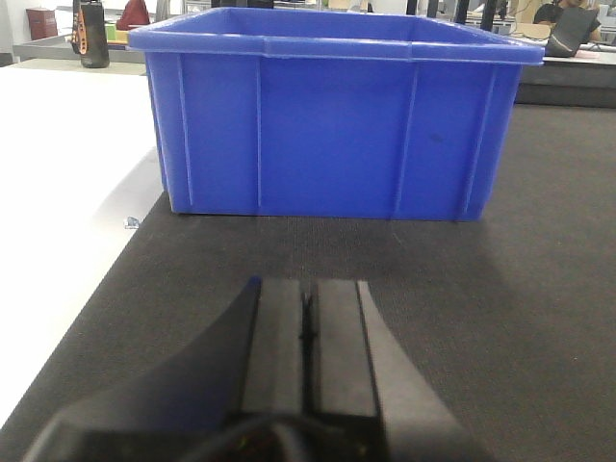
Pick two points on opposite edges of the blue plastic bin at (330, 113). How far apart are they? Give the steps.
Actual size ≈ 32.2 cm
Endpoints: (151, 109), (508, 118)
Size in pixels = √((508 − 151)² + (118 − 109)²) = 357 px
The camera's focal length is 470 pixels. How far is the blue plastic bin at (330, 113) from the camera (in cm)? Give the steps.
Distance = focal length × actual size ÷ size in pixels = 470 × 32.2 ÷ 357 = 42.4 cm
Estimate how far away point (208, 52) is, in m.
0.390
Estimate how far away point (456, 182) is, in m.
0.457
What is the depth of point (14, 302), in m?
0.388
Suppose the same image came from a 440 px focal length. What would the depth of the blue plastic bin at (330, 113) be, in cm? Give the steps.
Distance = focal length × actual size ÷ size in pixels = 440 × 32.2 ÷ 357 = 39.7 cm
